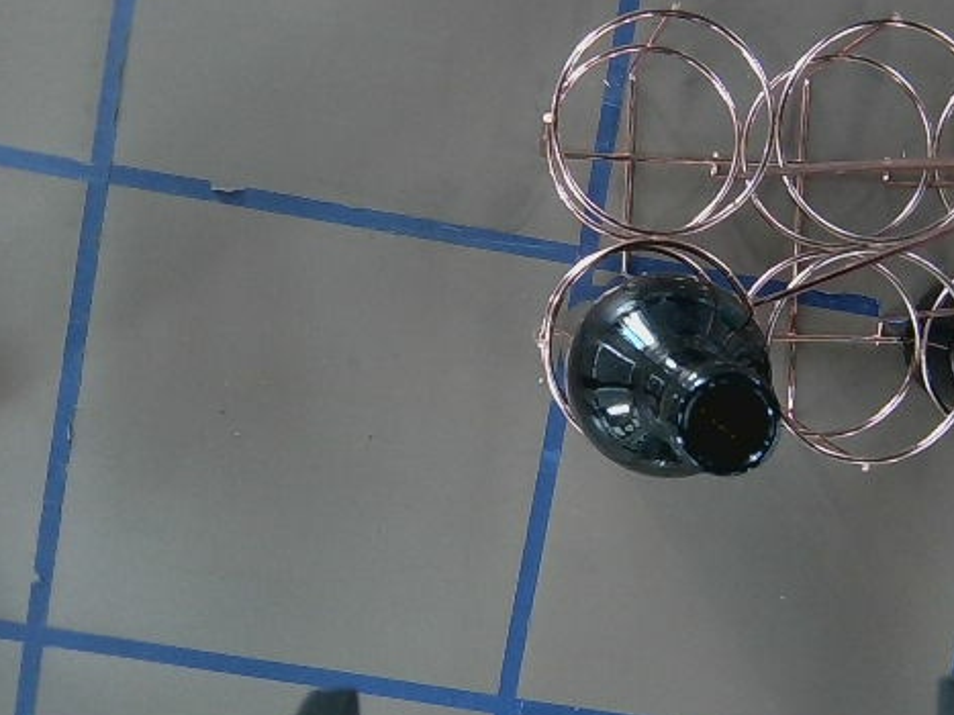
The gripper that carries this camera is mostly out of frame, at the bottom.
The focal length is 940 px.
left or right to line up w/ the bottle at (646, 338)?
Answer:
right
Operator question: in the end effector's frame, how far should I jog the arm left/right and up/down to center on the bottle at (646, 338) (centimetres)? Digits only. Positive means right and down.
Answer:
1.2, -4.9
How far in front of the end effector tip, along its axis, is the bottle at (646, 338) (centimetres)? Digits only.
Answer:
15.8
